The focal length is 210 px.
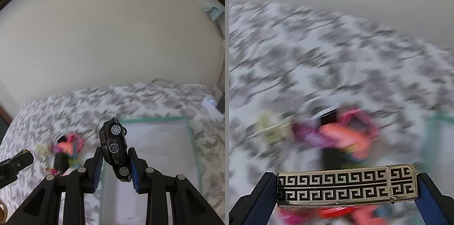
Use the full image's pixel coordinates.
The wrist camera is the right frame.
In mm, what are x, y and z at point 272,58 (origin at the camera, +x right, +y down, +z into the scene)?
(-138, -109, 388)

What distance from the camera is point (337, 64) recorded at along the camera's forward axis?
388 mm

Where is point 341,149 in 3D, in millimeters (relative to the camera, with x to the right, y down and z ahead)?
(0, 48, 260)

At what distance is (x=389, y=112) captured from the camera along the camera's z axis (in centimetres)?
34.1

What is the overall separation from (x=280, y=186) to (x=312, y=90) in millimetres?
255

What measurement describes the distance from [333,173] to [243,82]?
12.43 inches

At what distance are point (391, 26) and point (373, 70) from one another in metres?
0.166

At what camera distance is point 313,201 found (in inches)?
4.13

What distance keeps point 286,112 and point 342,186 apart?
0.793 ft

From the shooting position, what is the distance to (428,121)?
336mm

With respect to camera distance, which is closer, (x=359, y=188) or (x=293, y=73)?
(x=359, y=188)

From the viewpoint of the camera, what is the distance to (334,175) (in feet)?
0.363

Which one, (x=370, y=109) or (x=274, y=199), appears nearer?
(x=274, y=199)

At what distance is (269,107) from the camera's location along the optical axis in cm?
33.0

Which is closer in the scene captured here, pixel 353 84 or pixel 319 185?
pixel 319 185

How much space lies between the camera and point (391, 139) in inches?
12.46

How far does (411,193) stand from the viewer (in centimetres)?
10.1
